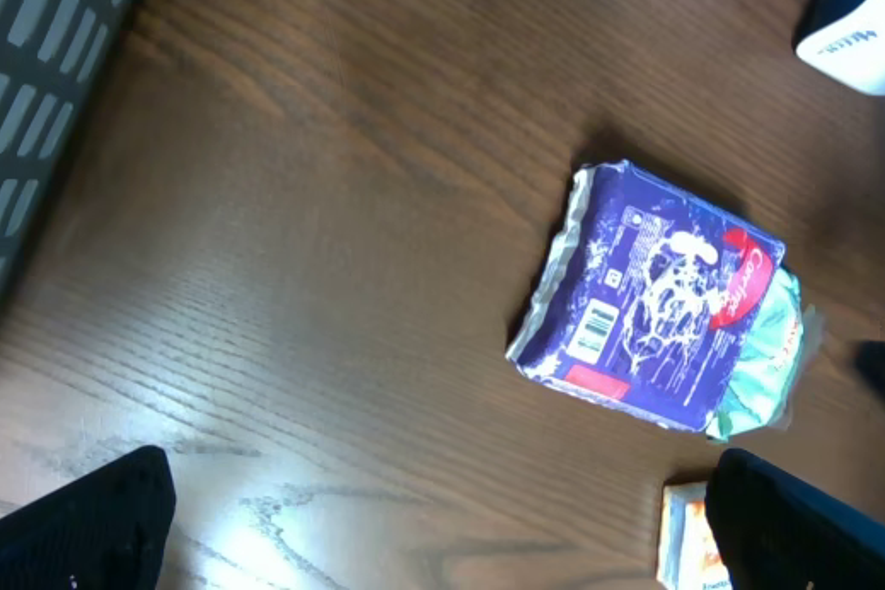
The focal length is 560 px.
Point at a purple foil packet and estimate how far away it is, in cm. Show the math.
Position in the image: (662, 265)
Edge pixels: (598, 402), (688, 194)
Size in the image = √((688 - 598)² + (402 - 194)²) = 227 px
Physical size ≈ 12.5 cm
Distance = focal length · physical size / size in the image = 560 · 12.5 / 227 = 30.8 cm
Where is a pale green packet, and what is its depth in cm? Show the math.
Position in the image: (783, 335)
Edge pixels: (737, 434), (801, 300)
Size in the image = √((801 - 737)² + (434 - 300)²) = 148 px
Physical size ≈ 9.7 cm
Distance = focal length · physical size / size in the image = 560 · 9.7 / 148 = 36.7 cm
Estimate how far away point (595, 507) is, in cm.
37.9
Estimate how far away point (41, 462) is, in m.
0.298
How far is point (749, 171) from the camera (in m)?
0.372
